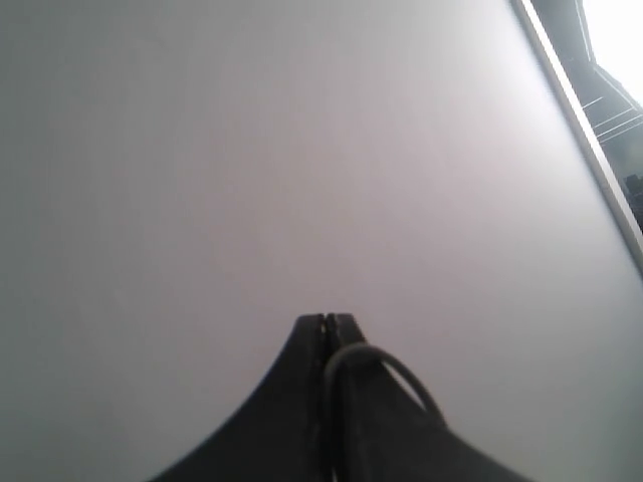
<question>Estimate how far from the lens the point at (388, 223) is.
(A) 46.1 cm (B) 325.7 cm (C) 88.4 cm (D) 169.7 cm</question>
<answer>(C)</answer>
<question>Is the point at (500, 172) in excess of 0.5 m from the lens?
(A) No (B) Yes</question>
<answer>(B)</answer>
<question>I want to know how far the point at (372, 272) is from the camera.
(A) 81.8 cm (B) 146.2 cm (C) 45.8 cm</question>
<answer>(A)</answer>
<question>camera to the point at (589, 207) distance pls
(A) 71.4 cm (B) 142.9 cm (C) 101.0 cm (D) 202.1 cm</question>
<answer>(B)</answer>
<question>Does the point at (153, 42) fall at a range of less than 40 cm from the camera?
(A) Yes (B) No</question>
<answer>(B)</answer>
